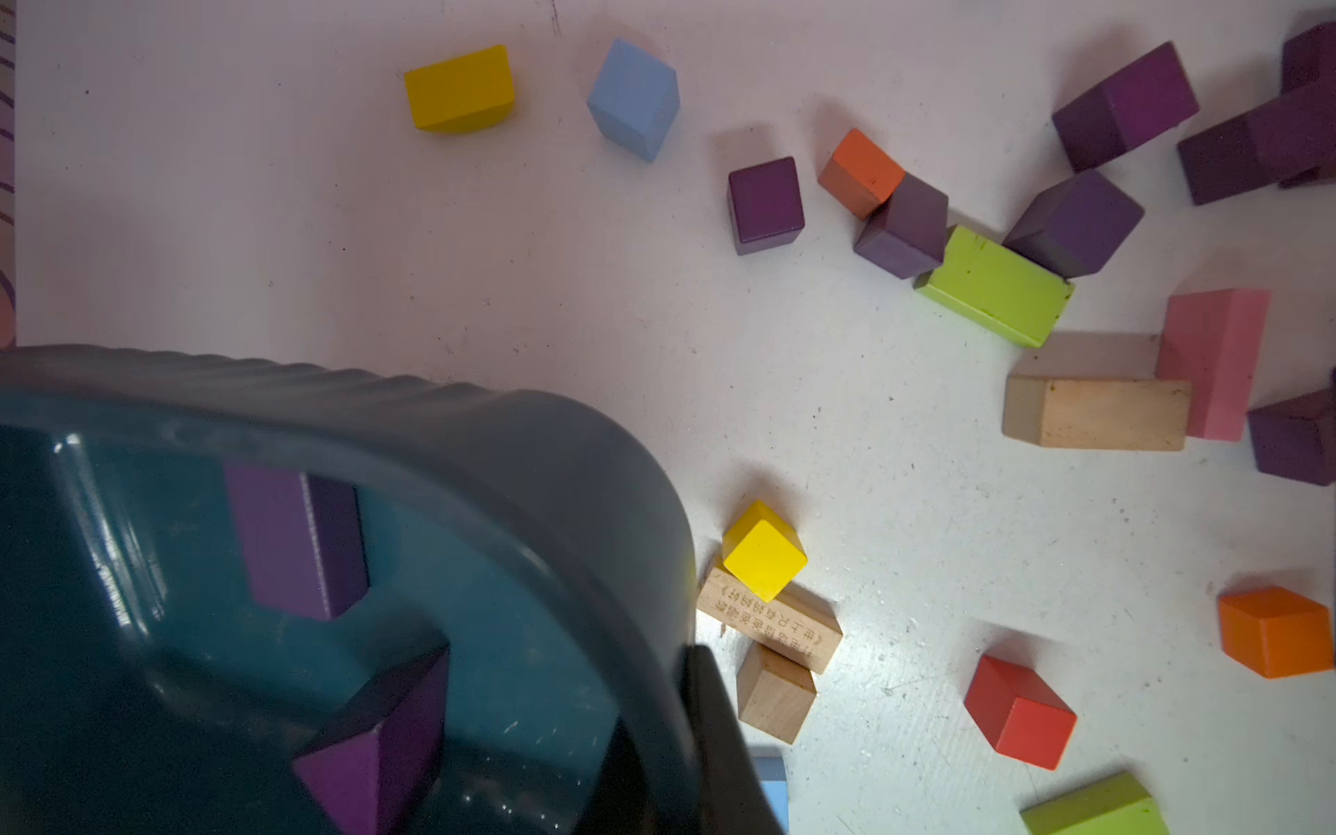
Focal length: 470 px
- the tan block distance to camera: 8.0 inches
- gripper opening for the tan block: 1.1 inches
